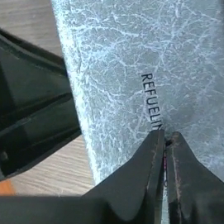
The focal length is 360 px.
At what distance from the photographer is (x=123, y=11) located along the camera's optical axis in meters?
0.139

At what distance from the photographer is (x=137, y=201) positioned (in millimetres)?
77

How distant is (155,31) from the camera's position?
0.141 meters

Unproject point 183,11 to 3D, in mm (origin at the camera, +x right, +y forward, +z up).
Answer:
(29, 139, 40)

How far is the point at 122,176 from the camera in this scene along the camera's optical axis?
0.095 metres

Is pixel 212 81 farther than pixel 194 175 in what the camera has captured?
Yes

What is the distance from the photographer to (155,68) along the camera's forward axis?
144 millimetres

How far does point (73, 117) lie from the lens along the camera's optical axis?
0.651 feet

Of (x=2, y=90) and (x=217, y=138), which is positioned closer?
(x=217, y=138)

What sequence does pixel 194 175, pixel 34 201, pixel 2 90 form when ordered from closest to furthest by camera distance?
pixel 34 201 → pixel 194 175 → pixel 2 90

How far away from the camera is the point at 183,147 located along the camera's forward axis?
118 millimetres

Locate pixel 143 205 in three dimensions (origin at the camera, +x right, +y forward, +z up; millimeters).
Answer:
(7, 77, -20)

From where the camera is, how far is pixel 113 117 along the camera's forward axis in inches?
5.82

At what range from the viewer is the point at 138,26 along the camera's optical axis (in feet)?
0.461

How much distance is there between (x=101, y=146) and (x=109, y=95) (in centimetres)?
2.2

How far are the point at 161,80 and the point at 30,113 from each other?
0.236ft

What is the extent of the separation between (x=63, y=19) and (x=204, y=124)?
71 millimetres

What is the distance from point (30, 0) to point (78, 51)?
137mm

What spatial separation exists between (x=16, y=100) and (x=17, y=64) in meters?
0.018

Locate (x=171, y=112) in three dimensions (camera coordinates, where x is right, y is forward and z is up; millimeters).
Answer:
(25, 147, 0)

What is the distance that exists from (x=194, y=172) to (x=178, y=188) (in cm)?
1.3

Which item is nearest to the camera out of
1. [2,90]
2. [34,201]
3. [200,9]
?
[34,201]
